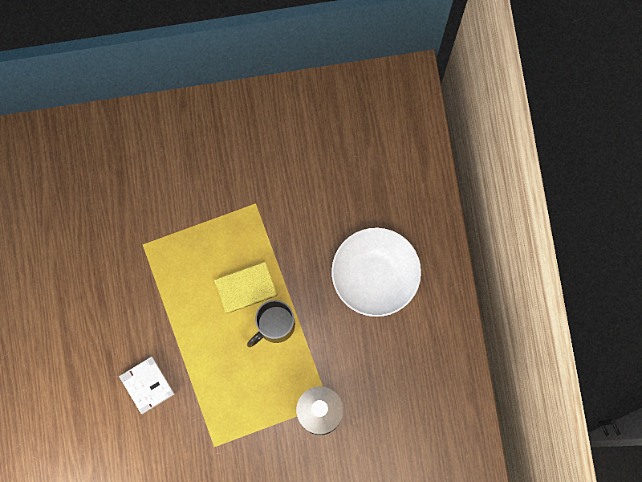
From the camera, how far is the box located at (147, 385) in metres? A rough figure will do. Answer in JSON.
Answer:
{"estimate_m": 3.0}
At what distance from the camera does the bottle located at (319, 410) appear in metres? A rough figure will do. Answer in JSON.
Answer:
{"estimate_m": 2.7}
The bowl located at (375, 271) is how far from the camera in metres? A rough figure will do. Answer in JSON.
Answer:
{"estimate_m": 3.0}
Give the depth of pixel (137, 373) relative to the camera. Answer in metres. A rough figure will do. Answer in JSON.
Answer:
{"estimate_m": 3.0}
depth from camera for the mug located at (273, 323)
Answer in metres. A rough figure will do. Answer in JSON.
Answer:
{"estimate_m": 3.0}
